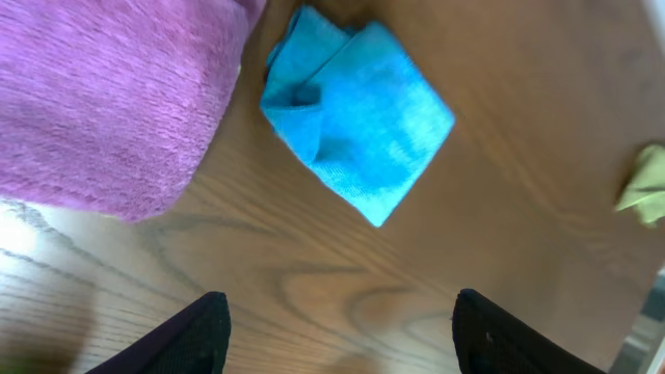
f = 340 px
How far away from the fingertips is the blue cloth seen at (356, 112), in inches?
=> roughly 8.0 inches
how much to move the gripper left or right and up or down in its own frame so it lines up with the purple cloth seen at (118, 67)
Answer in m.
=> left by 0.107 meters, up by 0.053 meters
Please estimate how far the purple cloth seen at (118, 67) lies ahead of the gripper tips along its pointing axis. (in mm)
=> roughly 106 millimeters
